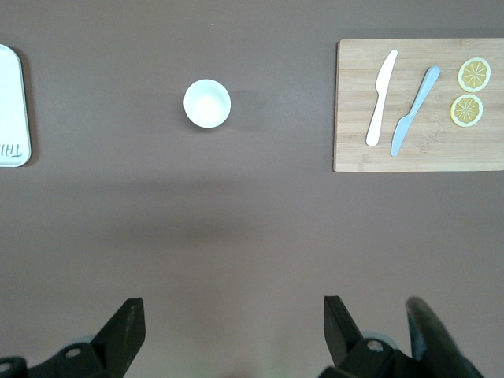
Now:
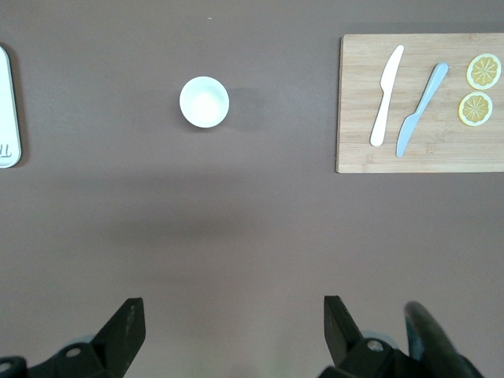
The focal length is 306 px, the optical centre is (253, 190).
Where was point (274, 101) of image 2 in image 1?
[274, 102]
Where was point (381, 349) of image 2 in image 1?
on the gripper
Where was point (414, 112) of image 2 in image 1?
[408, 113]
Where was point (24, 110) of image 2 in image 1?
[35, 111]
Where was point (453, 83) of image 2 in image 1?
[445, 85]
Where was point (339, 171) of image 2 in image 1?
[337, 170]
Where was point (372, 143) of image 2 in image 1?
[368, 143]
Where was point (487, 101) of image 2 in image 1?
[477, 103]
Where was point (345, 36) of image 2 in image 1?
[341, 41]
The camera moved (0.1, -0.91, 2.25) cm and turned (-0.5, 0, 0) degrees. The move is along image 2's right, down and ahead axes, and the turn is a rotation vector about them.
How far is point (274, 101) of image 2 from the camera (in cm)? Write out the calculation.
In image 1: (274, 102)
Lens distortion: small
Without the rotation = (274, 102) rotated by (0.5, 0, 0) degrees = (274, 99)
Shift in y = 99 − 101 = -2 px, too small to triangulate
Estimated depth ≈ 54.6 cm
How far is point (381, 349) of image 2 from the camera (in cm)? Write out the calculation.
In image 1: it moves with the camera, so can't triangulate
Estimated depth ≈ 10.1 cm
